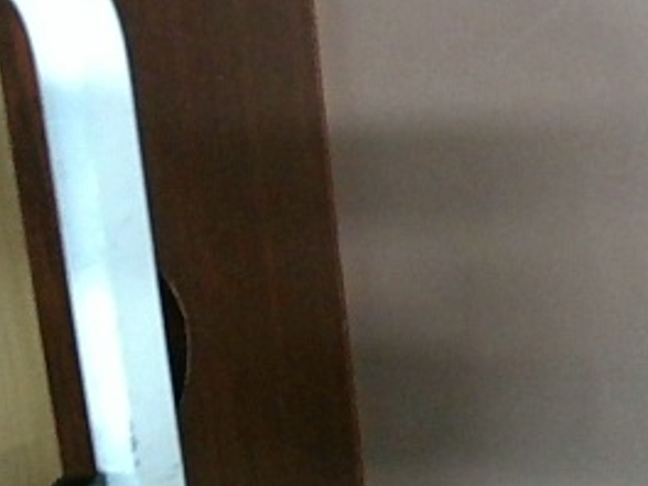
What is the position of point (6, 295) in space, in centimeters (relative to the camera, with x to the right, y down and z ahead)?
(-5.1, 0.8, 16.4)

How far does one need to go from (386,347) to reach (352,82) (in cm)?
8.5

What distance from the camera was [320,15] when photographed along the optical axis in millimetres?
289

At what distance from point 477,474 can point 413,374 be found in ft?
0.124

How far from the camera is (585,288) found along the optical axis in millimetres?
275

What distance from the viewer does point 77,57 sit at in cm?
14.0

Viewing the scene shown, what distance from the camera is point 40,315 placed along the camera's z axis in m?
0.170

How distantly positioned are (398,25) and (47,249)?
144 millimetres

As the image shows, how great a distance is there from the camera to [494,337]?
291 millimetres

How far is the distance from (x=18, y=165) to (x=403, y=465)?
18.9 cm

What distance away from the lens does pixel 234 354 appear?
0.242m

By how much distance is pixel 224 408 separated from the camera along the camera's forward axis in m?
0.236

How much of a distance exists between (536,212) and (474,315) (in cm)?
3.9

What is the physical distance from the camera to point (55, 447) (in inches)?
6.78

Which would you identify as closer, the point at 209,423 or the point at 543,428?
the point at 209,423

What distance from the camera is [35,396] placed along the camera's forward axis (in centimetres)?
16.9

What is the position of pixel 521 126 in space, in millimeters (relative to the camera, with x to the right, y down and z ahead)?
(58, -34, 271)

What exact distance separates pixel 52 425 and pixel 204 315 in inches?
2.45

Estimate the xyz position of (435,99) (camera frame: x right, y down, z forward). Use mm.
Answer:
(34, -43, 280)
